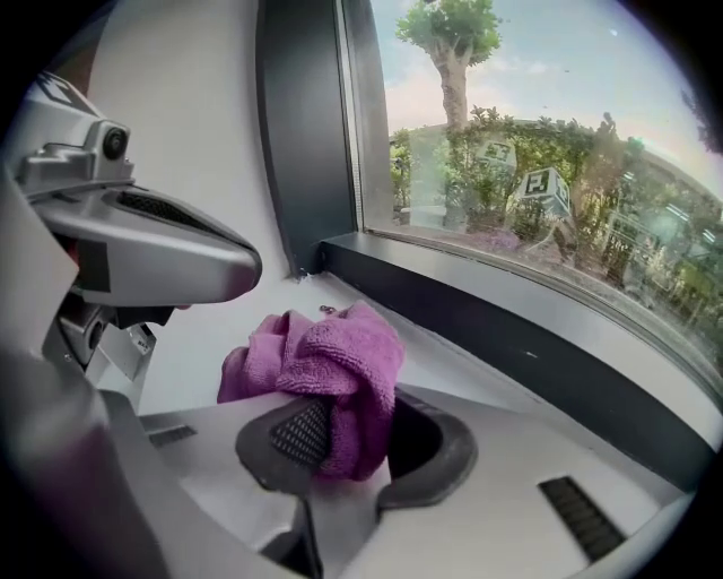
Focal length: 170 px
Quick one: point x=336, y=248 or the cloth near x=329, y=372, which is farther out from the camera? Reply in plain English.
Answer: As for the cloth near x=329, y=372 and point x=336, y=248, the farther away is point x=336, y=248.
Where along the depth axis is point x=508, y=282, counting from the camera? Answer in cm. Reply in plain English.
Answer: The distance from the camera to point x=508, y=282 is 11cm.
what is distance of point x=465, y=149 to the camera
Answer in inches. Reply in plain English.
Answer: In this image, the depth of point x=465, y=149 is roughly 5in.
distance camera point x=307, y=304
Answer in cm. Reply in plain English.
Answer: Relative to the camera, point x=307, y=304 sits at a depth of 21cm.
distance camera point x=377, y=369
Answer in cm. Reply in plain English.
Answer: In this image, the depth of point x=377, y=369 is roughly 7cm.
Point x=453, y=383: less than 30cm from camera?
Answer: Yes
